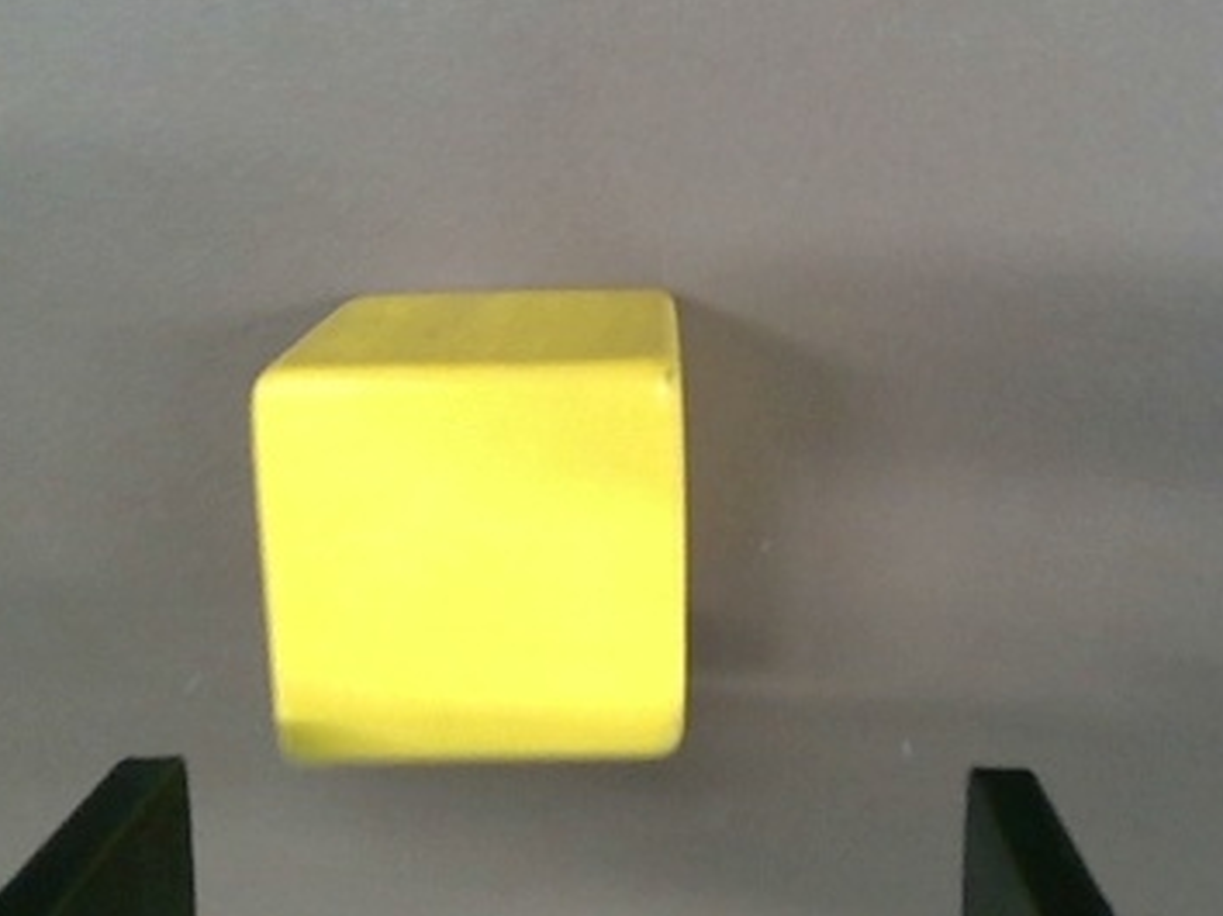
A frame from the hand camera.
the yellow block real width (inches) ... 2
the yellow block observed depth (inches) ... 6
